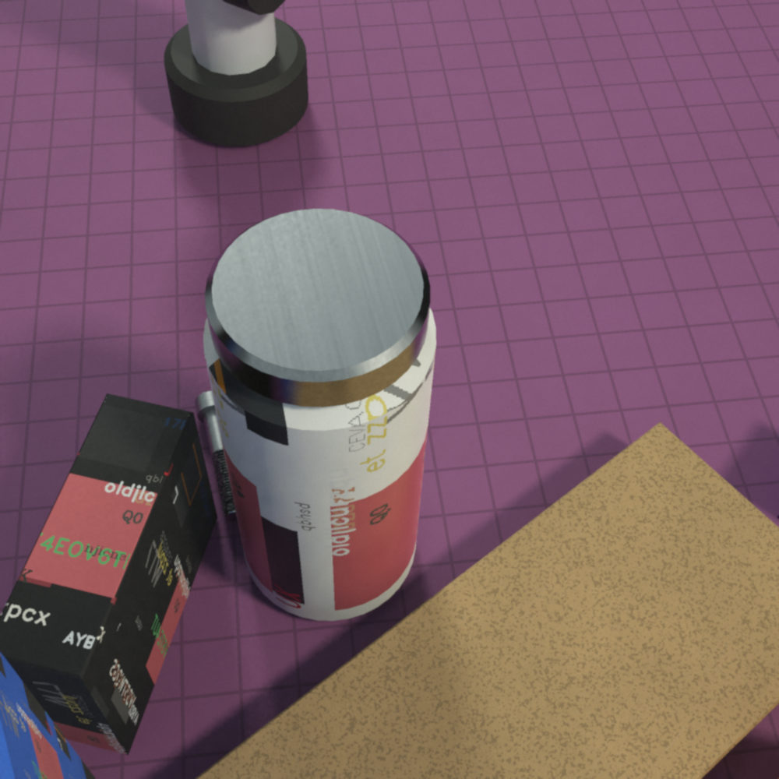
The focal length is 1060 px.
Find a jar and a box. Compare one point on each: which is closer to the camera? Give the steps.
Jar: pixel (322, 404), depth ≈ 26.8 cm
Box: pixel (111, 572), depth ≈ 31.1 cm
Depths: 26.8 < 31.1
Closer to the camera: jar
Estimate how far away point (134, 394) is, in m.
0.436
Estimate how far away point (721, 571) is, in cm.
36.9
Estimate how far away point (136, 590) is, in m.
0.325
